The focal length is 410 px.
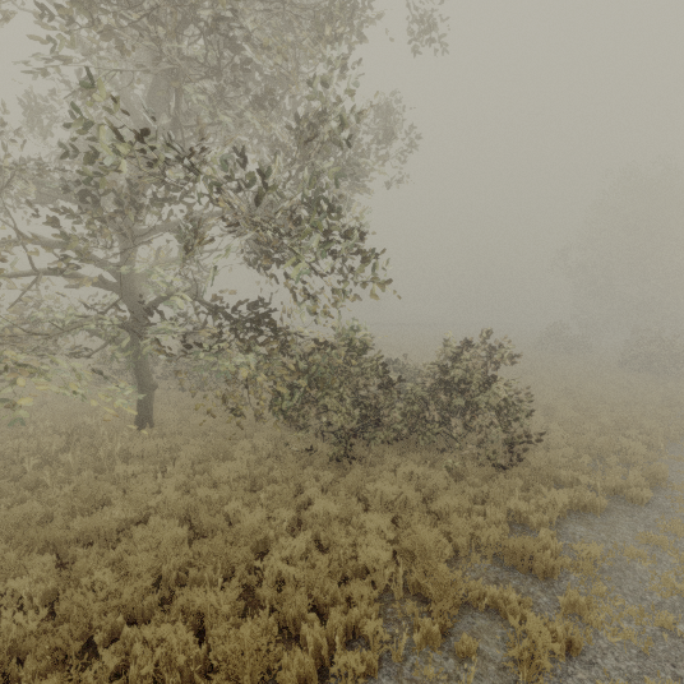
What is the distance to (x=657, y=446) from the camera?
13.7 metres

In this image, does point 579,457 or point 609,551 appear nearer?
point 609,551

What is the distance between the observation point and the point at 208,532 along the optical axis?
7533 mm

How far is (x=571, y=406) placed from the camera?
17180 millimetres

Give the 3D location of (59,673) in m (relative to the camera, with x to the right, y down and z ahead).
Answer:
(-3.03, 3.55, 4.42)

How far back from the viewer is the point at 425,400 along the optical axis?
41.9ft

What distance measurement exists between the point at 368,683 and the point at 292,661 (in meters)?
0.95

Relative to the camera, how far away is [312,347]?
10.1 m

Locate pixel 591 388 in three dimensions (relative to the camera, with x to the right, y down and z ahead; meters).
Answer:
(12.69, 2.38, 20.93)

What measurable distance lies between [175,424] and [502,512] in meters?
9.47

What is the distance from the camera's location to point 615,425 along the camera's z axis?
49.3ft

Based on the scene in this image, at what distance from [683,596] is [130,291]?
13.4 meters

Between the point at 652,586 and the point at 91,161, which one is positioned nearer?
the point at 91,161

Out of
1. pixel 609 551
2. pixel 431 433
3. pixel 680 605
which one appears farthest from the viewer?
pixel 431 433

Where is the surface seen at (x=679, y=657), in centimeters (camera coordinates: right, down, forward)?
(451, 422, 557)

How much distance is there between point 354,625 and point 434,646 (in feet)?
3.65

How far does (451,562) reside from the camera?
24.1 feet

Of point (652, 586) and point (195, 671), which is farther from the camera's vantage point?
point (652, 586)

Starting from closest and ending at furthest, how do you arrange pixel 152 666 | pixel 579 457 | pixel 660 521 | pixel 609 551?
pixel 152 666 < pixel 609 551 < pixel 660 521 < pixel 579 457

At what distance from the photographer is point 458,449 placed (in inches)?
498
